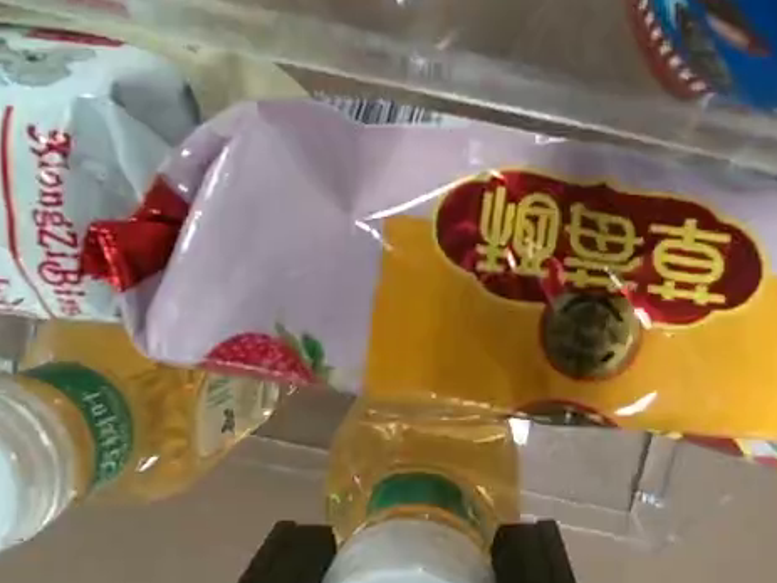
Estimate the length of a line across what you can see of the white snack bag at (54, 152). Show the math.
Real span: about 5.8 cm
Edge pixels: (49, 316), (59, 35)
Span in the image = sqrt((59 - 49)^2 + (316 - 35)^2) = 281 px
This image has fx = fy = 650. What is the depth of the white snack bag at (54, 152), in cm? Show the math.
Distance from the camera = focal length * real span / span in the image = 650 * 5.8 / 281 = 13.4 cm
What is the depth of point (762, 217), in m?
0.124
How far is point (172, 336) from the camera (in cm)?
12.0
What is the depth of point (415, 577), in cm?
11.2
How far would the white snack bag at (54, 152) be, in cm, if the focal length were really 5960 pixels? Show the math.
Distance from the camera = focal length * real span / span in the image = 5960 * 5.8 / 281 = 123.0 cm
